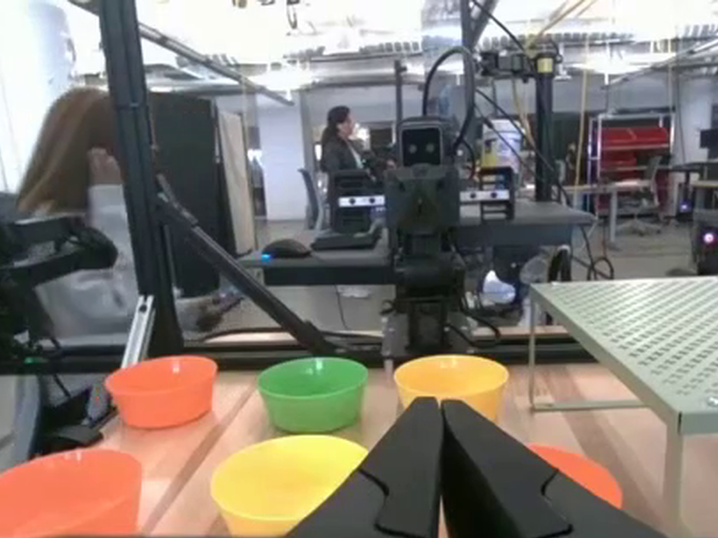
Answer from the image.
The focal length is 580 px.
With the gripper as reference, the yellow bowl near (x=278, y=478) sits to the left.
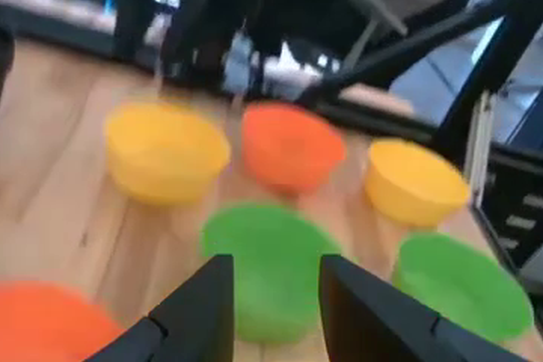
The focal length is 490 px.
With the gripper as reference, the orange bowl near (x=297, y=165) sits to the right.
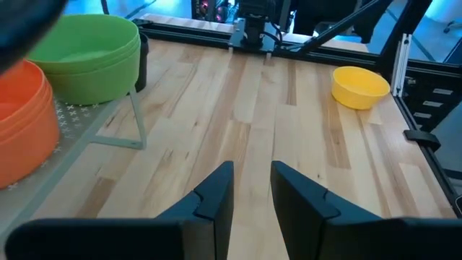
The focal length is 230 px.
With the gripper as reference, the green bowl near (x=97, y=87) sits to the left.
